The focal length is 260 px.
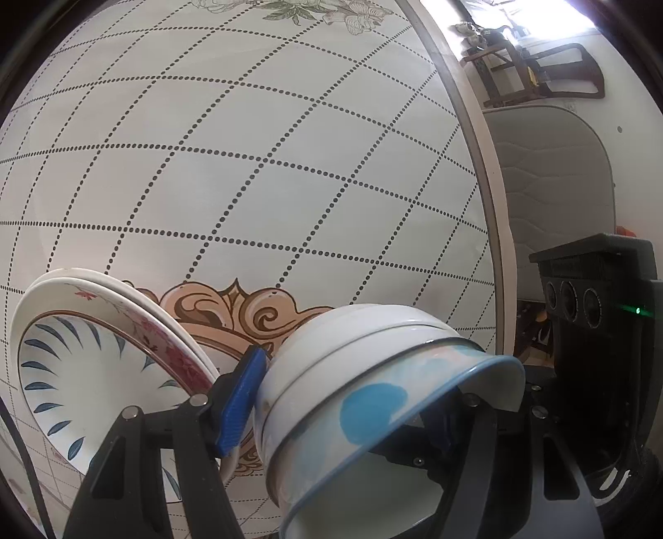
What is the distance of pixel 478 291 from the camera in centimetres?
26.4

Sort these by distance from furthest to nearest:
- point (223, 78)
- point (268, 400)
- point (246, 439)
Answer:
point (246, 439), point (223, 78), point (268, 400)

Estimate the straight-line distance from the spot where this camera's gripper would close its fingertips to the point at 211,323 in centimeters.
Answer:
9.0

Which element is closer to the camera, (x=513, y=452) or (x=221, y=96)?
(x=513, y=452)

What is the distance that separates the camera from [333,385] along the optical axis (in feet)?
0.26

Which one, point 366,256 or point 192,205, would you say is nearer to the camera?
point 192,205

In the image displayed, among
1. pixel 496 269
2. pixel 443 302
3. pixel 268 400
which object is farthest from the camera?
pixel 496 269

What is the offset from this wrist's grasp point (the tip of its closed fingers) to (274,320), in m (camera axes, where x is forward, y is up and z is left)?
(0.048, 0.008, 0.042)

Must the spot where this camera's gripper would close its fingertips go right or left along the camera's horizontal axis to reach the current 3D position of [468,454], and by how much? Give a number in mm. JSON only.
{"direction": "right", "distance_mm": 39}

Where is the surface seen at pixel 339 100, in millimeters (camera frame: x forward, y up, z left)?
(161, 141, -5)

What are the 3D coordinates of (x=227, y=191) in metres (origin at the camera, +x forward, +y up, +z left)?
(0.148, 0.060, 0.069)

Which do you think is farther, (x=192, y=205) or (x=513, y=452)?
(x=192, y=205)

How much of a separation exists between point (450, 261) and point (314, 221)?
14.5cm

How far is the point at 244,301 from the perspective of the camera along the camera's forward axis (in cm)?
16.8

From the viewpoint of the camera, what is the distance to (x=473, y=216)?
23.7 centimetres

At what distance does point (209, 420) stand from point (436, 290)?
220mm

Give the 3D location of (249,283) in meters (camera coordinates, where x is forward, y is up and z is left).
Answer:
(0.167, -0.001, 0.057)

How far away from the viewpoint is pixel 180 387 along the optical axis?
0.13 meters

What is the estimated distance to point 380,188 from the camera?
0.620 feet

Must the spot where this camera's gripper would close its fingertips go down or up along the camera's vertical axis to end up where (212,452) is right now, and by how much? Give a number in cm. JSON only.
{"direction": "down", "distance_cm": 2.0}

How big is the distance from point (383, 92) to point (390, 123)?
0.03 m

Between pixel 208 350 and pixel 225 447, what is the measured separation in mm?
108

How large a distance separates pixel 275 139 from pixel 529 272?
20.03 inches

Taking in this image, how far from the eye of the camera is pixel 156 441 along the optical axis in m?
0.06

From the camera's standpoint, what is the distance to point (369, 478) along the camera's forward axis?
0.12 metres

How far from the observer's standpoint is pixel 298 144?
159 millimetres

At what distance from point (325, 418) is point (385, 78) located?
0.820 ft
